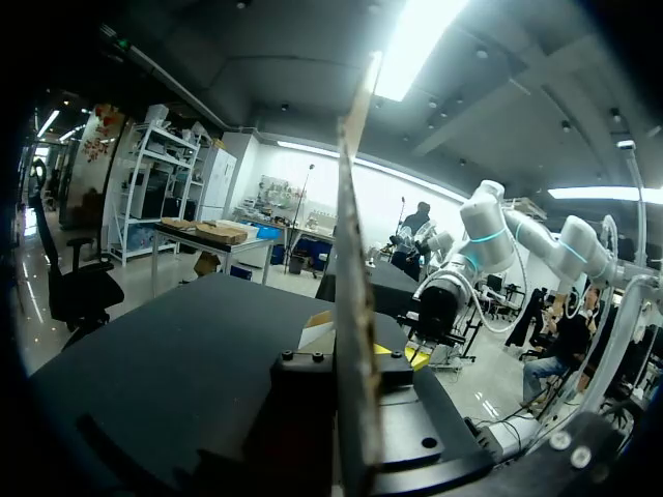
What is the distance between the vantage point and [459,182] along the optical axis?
14.434 ft

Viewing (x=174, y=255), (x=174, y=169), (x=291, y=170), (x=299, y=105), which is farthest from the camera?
(x=291, y=170)

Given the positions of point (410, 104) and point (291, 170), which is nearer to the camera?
point (410, 104)

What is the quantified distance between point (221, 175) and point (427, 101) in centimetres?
372.9

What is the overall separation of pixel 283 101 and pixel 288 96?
28.5 centimetres

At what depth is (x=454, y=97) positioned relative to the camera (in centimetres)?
210.5

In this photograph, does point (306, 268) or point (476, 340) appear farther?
point (306, 268)

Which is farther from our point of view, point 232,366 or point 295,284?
point 295,284

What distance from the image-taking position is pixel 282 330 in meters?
0.487

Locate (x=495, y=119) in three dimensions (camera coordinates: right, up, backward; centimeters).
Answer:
(228.9, 202.6, -212.1)

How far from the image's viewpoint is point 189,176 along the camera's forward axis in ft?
8.373

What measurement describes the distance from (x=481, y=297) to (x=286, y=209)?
4097mm

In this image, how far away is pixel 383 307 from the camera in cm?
122.2

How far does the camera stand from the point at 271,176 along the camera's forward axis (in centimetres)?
456.3

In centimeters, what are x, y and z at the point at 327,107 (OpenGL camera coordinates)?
(-25.1, 287.1, -347.3)

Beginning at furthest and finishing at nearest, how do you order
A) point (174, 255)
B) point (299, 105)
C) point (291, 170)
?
point (291, 170) → point (299, 105) → point (174, 255)

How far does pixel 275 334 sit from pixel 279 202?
14.833 ft

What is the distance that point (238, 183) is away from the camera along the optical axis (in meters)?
4.043

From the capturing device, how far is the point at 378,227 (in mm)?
4831

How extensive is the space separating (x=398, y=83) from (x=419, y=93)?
1294mm

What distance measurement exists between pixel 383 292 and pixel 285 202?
12.963ft

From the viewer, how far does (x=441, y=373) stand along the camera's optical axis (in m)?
1.621

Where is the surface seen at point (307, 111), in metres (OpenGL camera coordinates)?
(-0.703, 3.022, -3.770)
